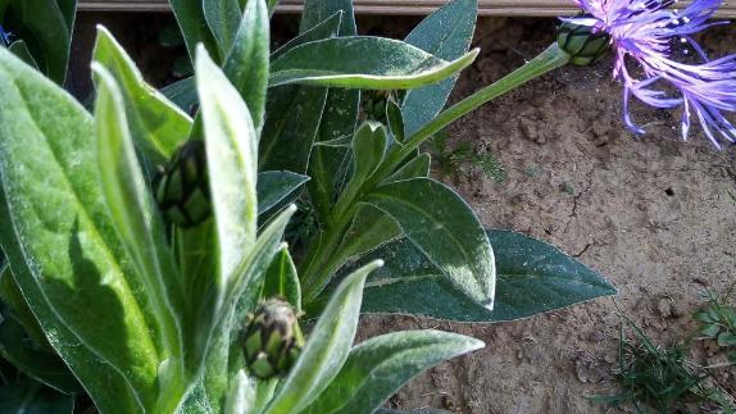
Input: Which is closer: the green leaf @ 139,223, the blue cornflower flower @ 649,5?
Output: the green leaf
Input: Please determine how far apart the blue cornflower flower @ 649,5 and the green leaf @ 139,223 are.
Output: 5.2 inches
